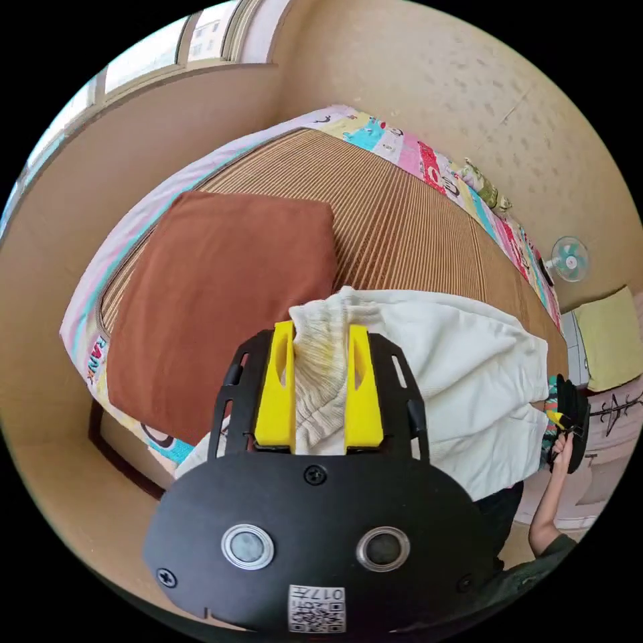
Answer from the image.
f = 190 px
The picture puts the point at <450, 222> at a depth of 43.5 centimetres.
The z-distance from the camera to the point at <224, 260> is 19.1 centimetres.
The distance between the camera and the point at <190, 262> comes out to 18.1 centimetres.
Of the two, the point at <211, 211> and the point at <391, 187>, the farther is the point at <391, 187>.
